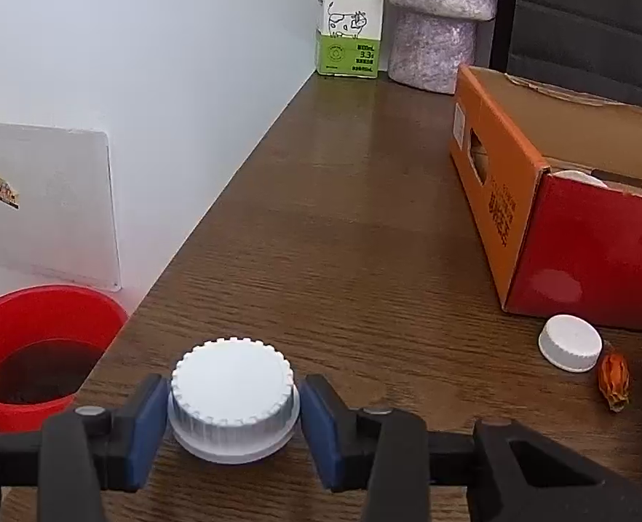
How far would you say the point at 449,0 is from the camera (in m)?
0.535

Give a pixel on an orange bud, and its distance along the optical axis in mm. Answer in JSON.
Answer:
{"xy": [613, 381], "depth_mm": 196}

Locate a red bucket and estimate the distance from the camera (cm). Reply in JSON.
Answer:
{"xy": [36, 349], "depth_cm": 90.9}

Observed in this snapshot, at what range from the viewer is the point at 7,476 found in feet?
0.282

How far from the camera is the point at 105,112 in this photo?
31.62 inches

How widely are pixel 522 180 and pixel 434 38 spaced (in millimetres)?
412

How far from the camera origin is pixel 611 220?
21.0 centimetres

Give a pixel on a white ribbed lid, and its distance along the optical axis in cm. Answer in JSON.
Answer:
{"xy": [231, 392], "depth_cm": 14.4}

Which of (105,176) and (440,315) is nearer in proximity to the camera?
(440,315)

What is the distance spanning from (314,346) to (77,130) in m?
0.771

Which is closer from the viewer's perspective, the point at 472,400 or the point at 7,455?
the point at 7,455

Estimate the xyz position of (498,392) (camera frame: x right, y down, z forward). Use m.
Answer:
(0.071, 0.051, 0.204)

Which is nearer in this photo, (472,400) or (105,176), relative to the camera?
(472,400)

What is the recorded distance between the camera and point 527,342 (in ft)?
0.756

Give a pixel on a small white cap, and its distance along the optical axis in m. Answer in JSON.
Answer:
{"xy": [569, 341], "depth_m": 0.218}

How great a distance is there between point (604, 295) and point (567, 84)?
1.405 ft

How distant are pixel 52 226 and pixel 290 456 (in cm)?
91.5

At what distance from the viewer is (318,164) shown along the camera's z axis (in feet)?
1.237

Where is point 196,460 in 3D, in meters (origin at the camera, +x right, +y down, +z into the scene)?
(-0.038, 0.064, 0.162)

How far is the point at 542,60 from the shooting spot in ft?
1.832

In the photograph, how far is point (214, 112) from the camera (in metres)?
0.777
